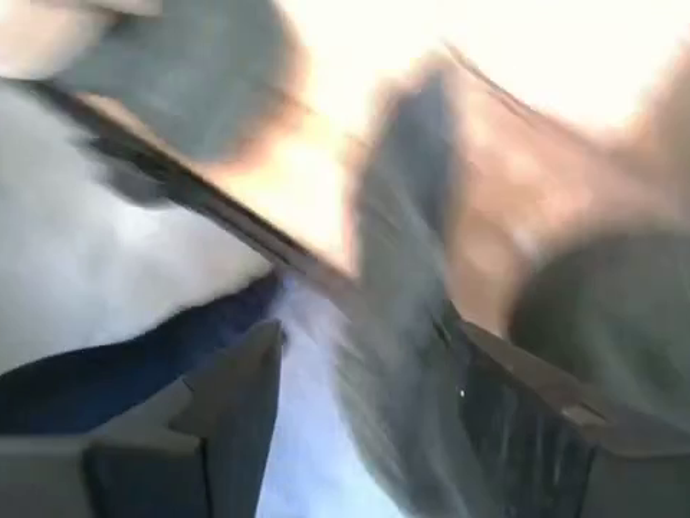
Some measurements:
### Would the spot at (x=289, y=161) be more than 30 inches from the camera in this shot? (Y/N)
N

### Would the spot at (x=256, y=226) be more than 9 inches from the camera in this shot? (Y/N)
Y

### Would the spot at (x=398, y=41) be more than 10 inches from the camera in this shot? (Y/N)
Y

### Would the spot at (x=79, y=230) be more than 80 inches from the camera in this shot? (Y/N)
N

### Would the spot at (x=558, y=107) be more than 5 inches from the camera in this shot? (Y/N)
Y

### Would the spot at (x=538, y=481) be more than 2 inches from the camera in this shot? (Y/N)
Y

